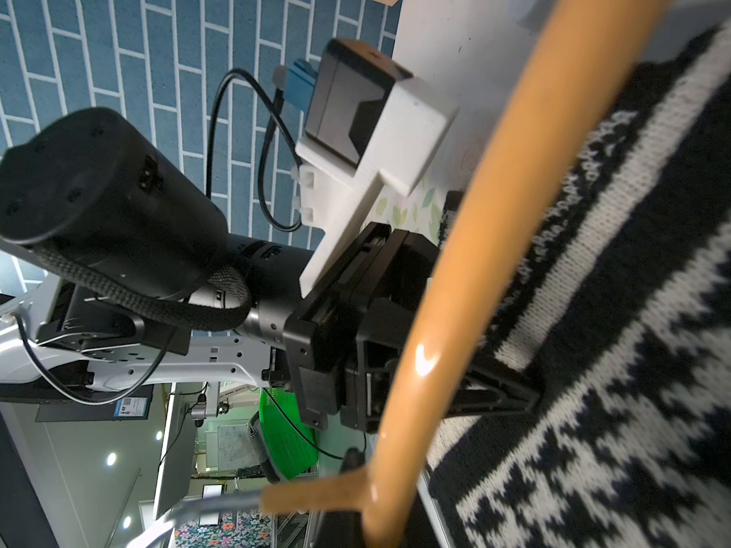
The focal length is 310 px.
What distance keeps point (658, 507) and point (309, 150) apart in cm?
17.9

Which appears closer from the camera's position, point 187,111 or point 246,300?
point 246,300

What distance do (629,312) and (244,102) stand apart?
23.83 inches

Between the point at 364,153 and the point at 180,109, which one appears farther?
the point at 180,109

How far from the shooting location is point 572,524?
0.421 feet

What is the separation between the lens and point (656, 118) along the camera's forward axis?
0.376 feet

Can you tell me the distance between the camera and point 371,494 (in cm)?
6.9

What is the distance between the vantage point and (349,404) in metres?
0.15

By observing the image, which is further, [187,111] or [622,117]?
[187,111]

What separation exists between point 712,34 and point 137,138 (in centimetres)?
21.3

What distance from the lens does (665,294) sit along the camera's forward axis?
0.347 ft

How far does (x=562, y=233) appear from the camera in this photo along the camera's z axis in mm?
144

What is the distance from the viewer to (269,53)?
0.52 m

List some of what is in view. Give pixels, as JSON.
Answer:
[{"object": "orange hanger", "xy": [468, 285]}]

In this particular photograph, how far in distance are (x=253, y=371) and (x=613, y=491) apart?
1.205 ft

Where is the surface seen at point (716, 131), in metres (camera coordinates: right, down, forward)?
(0.112, -0.043, 0.099)

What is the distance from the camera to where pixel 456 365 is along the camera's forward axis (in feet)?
0.20

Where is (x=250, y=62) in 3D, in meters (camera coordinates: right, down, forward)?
(-0.192, -0.328, 0.524)
